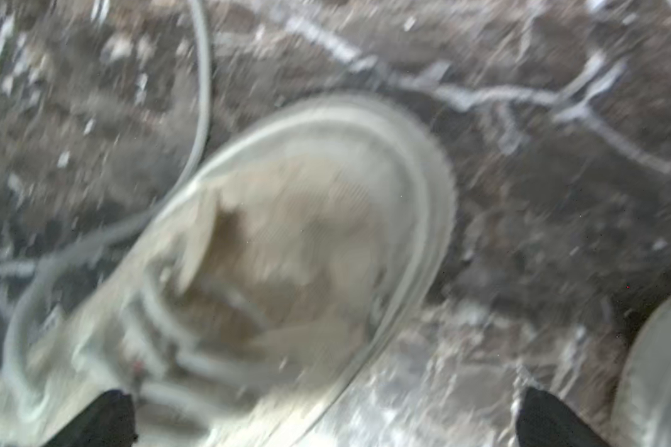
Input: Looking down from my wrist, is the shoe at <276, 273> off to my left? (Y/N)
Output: Y
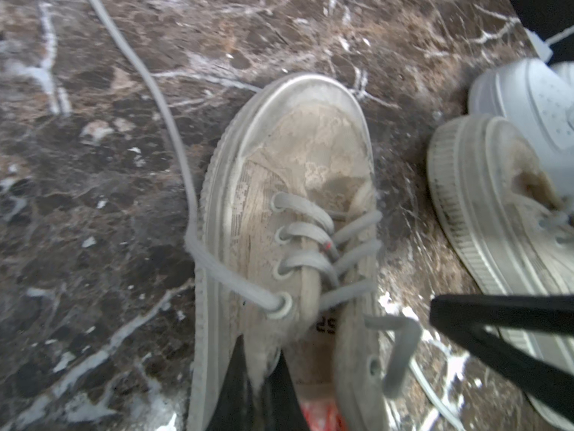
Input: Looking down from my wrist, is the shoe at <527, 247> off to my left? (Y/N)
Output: N
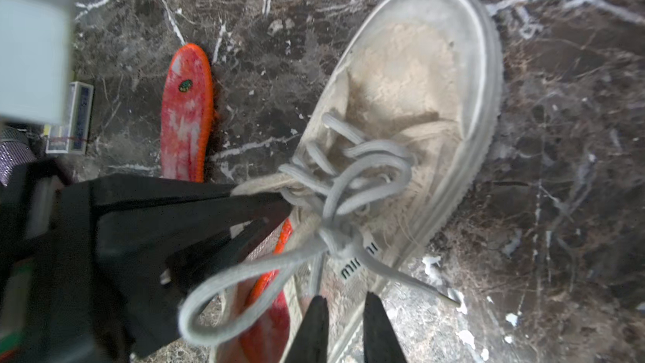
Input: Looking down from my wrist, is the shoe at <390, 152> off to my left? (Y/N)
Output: N
